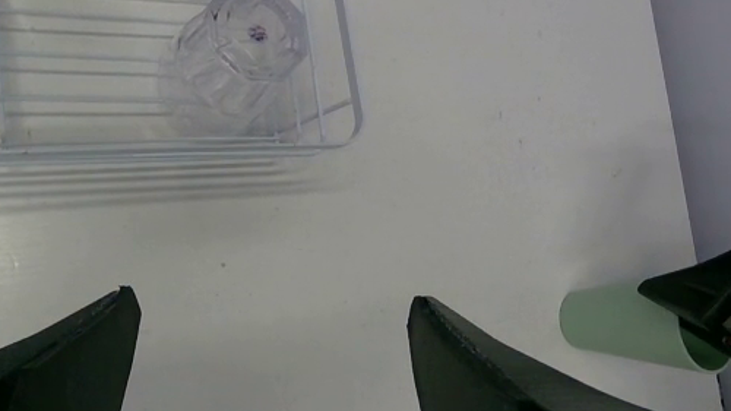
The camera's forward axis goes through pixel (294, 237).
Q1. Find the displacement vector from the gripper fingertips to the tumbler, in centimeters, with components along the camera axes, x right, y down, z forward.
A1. (-2.9, -14.0, 19.6)

